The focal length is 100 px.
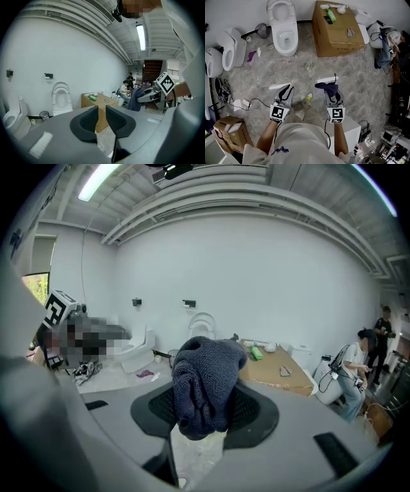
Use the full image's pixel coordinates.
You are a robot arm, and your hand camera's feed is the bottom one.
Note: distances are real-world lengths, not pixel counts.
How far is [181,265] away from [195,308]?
675mm

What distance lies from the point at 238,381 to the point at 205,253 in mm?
1500

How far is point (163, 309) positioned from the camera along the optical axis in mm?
1511

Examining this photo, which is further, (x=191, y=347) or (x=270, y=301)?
(x=270, y=301)

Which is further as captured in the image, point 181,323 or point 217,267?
point 181,323

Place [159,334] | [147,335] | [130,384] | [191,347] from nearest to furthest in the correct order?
[191,347] → [130,384] → [147,335] → [159,334]

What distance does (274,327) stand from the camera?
1133 millimetres

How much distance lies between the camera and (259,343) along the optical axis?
3.636 feet

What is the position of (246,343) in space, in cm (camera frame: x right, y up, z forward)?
(48.8, -18.4, 109.2)

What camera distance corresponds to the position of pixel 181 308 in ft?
4.64

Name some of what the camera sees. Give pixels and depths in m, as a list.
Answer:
- dark cloth (205,382): 0.070 m

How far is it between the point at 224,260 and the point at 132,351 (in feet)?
5.87

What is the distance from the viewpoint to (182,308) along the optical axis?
141.6cm

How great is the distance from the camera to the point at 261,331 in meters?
1.20

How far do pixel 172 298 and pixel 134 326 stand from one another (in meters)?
0.80

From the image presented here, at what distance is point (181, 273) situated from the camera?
1284 mm

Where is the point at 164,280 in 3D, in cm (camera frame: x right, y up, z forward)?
(-65.2, 76.5, 137.8)

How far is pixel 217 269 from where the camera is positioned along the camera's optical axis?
114.8 centimetres
